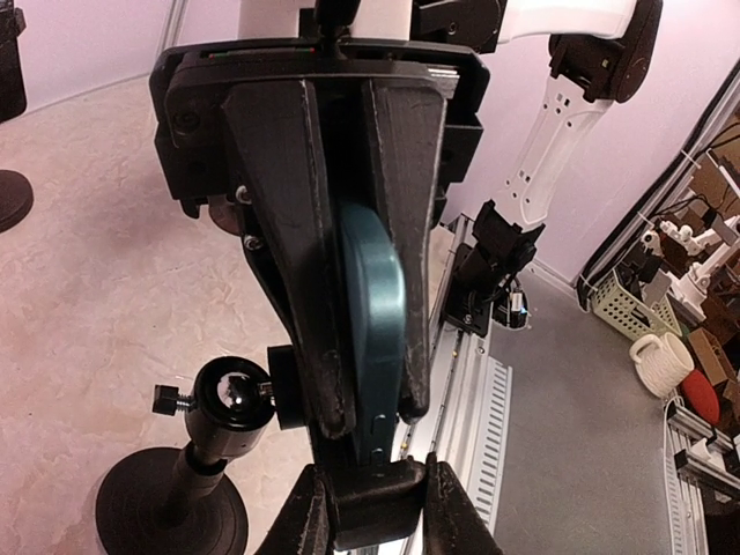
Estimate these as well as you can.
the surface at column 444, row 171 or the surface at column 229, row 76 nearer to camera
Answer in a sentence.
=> The surface at column 229, row 76 is the nearer one.
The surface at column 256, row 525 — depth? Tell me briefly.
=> Around 0.262 metres.
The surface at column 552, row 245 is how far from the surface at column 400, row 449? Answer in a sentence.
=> It comes to 0.552 metres.
